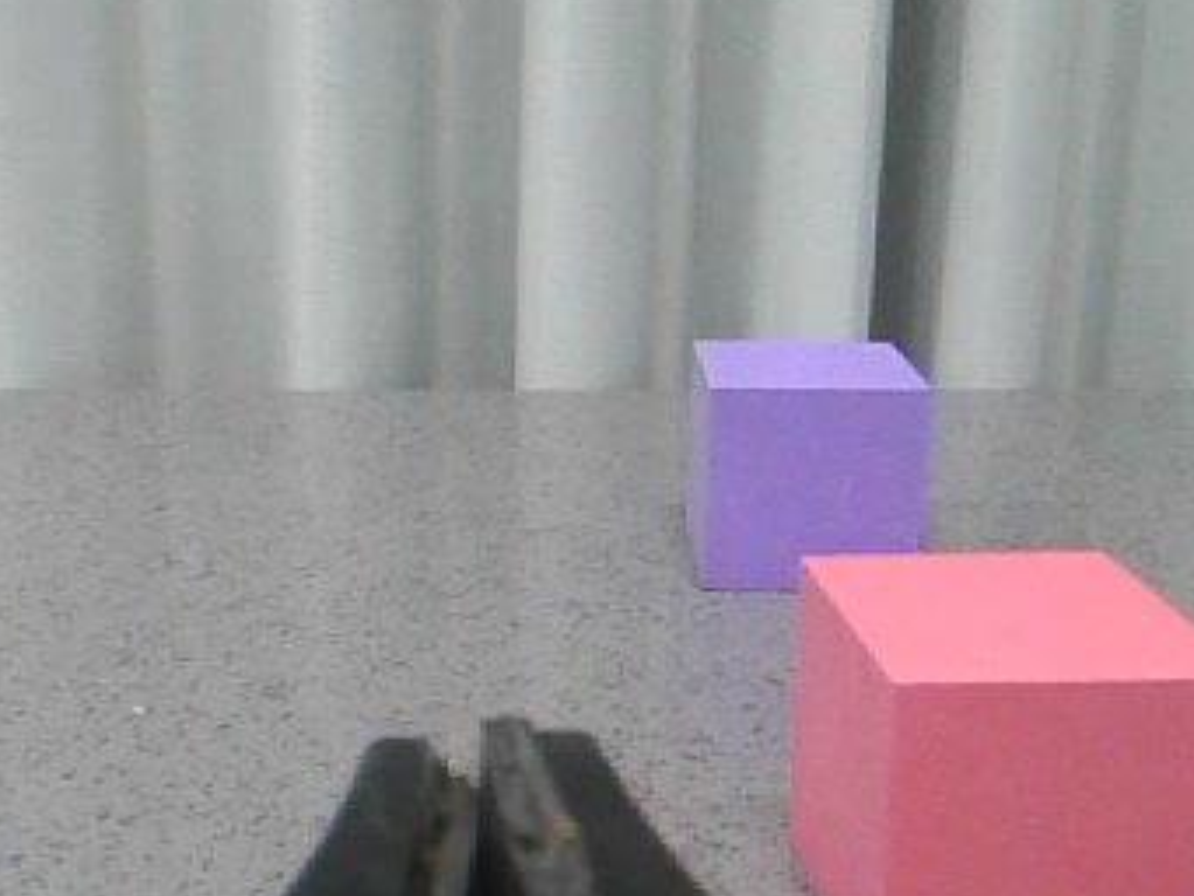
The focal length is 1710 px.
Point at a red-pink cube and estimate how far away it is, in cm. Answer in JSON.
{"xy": [1017, 726], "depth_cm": 28.4}
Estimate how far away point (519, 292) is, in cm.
72.4
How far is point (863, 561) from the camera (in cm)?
33.4
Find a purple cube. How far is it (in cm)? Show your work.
Pixel: (814, 432)
Opposite edges: (691, 465), (929, 465)
Span in pixels = 929 − 691 = 238 px
Actual span ≈ 6.5 cm
Distance from the camera = focal length × actual span ÷ span in pixels = 1710 × 6.5 ÷ 238 = 46.7 cm
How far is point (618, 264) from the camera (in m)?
0.726
